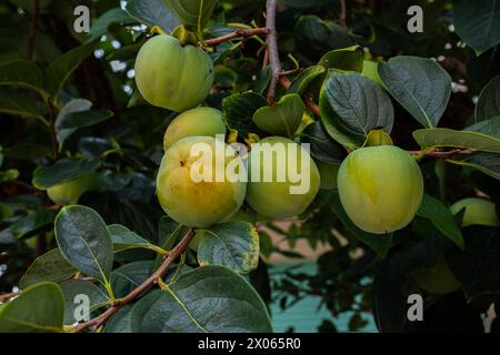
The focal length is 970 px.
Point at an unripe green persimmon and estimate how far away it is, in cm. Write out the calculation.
Position in the image: (200, 192)
Edge pixels: (169, 149), (228, 219)
Apparent span = √((228 - 169)² + (219 - 149)²) = 92 px
Physical span ≈ 6.4 cm
Depth = focal length · physical span / apparent span = 970 · 6.4 / 92 = 67.5 cm
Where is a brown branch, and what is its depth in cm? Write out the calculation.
Position in the image: (141, 286)
Edge pixels: (75, 332), (193, 235)
Apparent span = √((193 - 75)² + (332 - 235)²) = 153 px
Physical span ≈ 10.5 cm
Depth = focal length · physical span / apparent span = 970 · 10.5 / 153 = 66.6 cm
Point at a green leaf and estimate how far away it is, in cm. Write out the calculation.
Position in the image: (203, 305)
Edge pixels: (132, 310), (262, 302)
Apparent span = √((262 - 132)² + (310 - 302)²) = 130 px
Physical span ≈ 8.4 cm
Depth = focal length · physical span / apparent span = 970 · 8.4 / 130 = 62.7 cm
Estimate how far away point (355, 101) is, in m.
0.734
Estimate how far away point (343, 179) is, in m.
0.697
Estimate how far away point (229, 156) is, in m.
0.681
